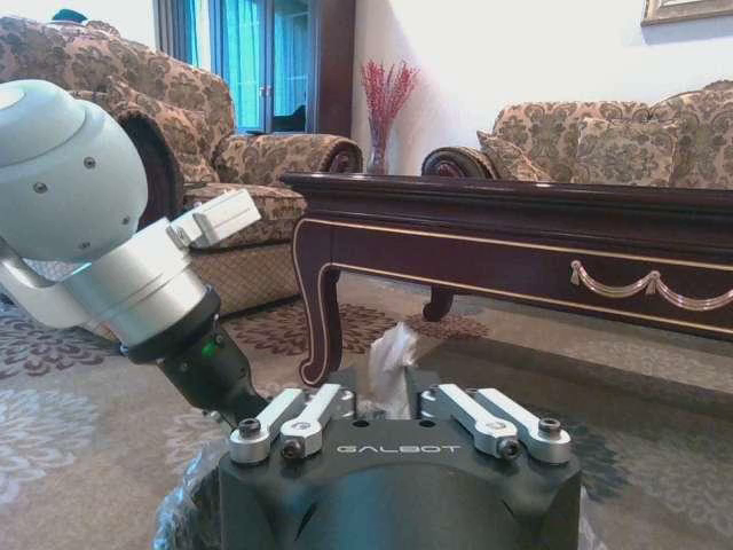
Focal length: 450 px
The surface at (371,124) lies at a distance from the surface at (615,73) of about 1.47 metres.
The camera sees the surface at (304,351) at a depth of 1.34 metres.
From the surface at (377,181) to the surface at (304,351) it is 0.64 metres.
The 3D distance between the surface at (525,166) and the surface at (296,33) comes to 1.99 metres.
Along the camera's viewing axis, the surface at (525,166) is 2.04 metres out.
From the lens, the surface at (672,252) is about 0.67 metres away.
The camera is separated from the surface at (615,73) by 2.42 metres.
